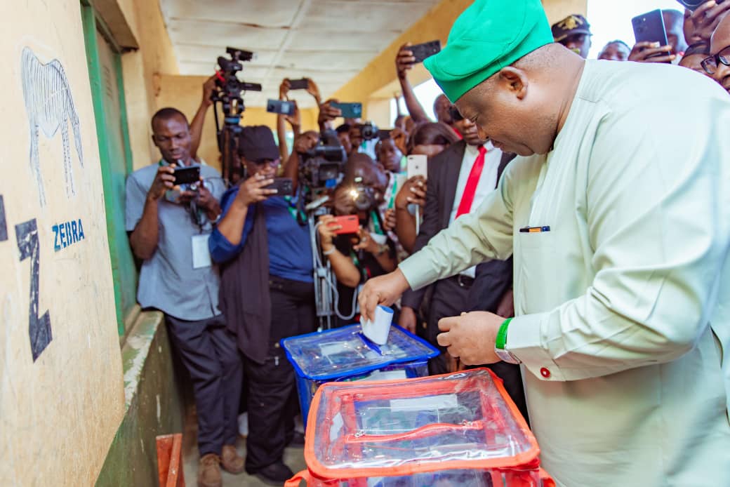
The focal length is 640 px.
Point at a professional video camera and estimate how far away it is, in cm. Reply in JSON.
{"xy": [230, 107], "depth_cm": 311.4}
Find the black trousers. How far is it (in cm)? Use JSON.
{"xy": [276, 375], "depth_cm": 286.3}
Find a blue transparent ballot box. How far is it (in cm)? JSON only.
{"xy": [354, 358], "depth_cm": 187.5}
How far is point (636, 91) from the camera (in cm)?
134.1
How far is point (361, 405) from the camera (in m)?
1.57
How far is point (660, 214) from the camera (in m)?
1.25
